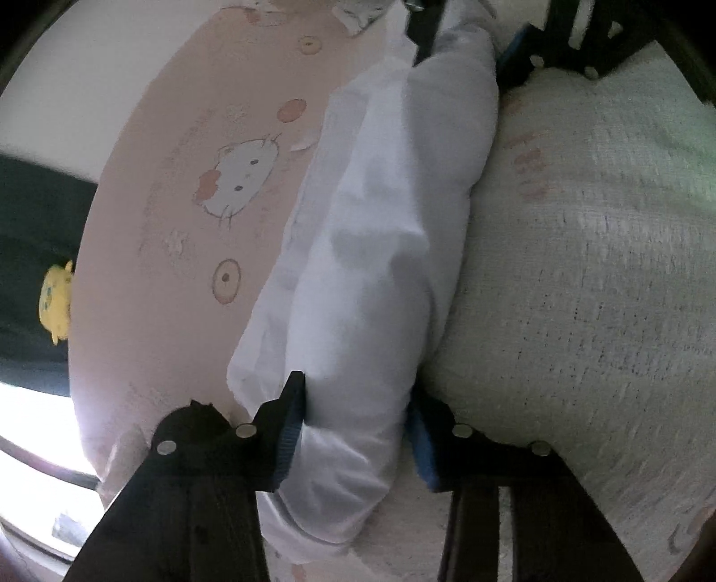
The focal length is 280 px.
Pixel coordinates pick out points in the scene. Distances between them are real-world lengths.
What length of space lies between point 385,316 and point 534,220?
0.250 feet

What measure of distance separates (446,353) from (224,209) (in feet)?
1.483

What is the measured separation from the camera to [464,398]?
0.108m

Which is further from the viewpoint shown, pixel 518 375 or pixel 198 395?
pixel 198 395

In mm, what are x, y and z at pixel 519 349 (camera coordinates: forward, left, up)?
(93, -64, -19)

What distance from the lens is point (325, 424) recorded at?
0.109 metres

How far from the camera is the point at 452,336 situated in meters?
0.121

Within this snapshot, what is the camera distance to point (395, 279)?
10.4cm

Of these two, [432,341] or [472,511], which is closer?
[472,511]

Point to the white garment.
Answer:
[381,251]

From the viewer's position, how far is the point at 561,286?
8.2 cm

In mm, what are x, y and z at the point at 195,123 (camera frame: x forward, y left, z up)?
(401, 322, 354)

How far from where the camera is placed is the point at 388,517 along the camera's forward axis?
0.395ft

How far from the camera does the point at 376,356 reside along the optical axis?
0.105m

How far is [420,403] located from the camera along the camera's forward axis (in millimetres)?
98

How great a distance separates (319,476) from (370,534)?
68 mm

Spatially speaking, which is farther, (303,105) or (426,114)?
(303,105)

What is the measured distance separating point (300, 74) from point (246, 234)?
360 millimetres
